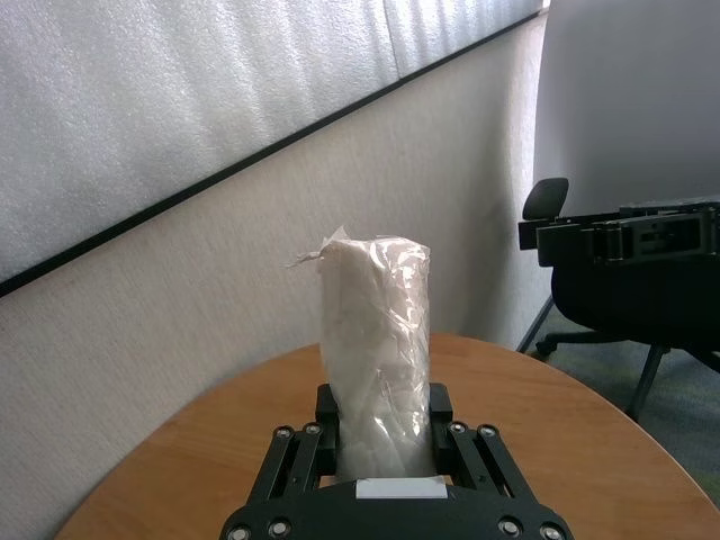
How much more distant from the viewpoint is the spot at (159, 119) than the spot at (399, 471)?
roughly 32.7 centimeters

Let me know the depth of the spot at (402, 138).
roughly 82.9 centimeters

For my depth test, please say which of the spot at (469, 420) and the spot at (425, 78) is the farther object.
the spot at (425, 78)

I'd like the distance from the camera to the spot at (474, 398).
roughly 45.5 centimeters

